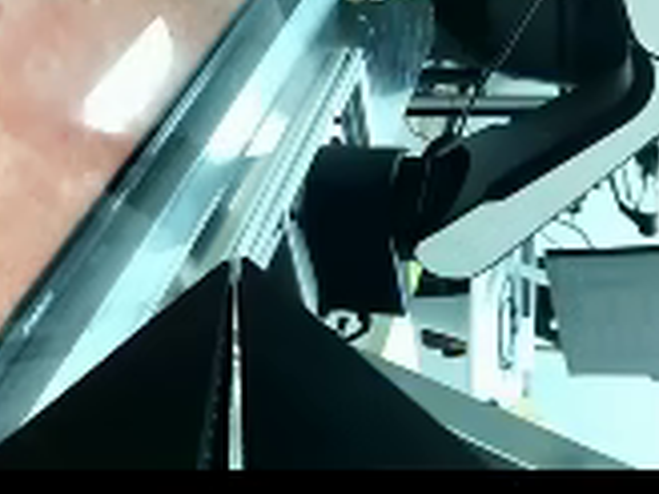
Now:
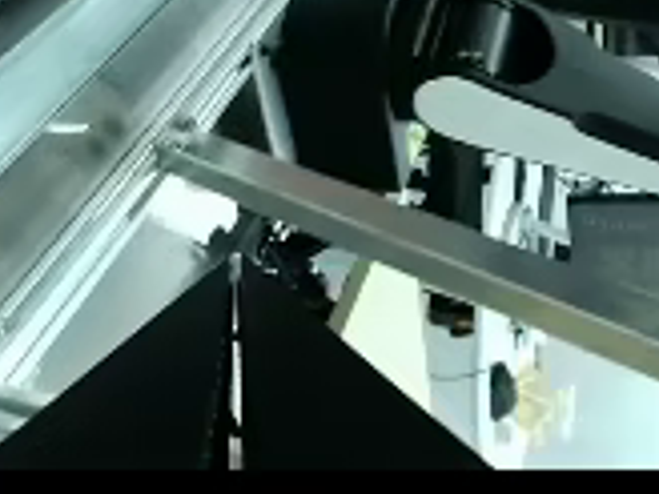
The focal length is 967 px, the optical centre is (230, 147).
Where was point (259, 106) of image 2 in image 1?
[291, 265]
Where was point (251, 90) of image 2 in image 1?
[283, 252]
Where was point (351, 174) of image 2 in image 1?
[365, 305]
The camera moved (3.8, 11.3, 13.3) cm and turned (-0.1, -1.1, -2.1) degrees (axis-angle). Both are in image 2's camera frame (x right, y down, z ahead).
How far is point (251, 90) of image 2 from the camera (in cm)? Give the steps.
Match in image 1: (283, 252)
Lens distortion: small
Without the rotation = (283, 252) rotated by (0.1, 1.1, 2.1) degrees = (298, 253)
Disparity in y = 253 - 90 = 163 px
Pixels from centre = 253 - 147 = 106 px
Depth = (focal length · move down - pixels from centre · move ahead) / disparity = (967 · 11.3 - 106 · 13.3) / 163 = (10927.1 - 1409.8) / 163 = 9517.3 / 163 = 58.4 cm
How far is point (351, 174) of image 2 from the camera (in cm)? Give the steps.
Match in image 1: (365, 305)
Lens distortion: small
Without the rotation = (365, 305) rotated by (0.1, 1.1, 2.1) degrees = (378, 309)
Disparity in y = 309 - 174 = 135 px
Pixels from centre = 309 - 147 = 162 px
Depth = (focal length · move down - pixels from centre · move ahead) / disparity = (967 · 11.3 - 162 · 13.3) / 135 = (10927.1 - 2154.6) / 135 = 8772.5 / 135 = 65.0 cm
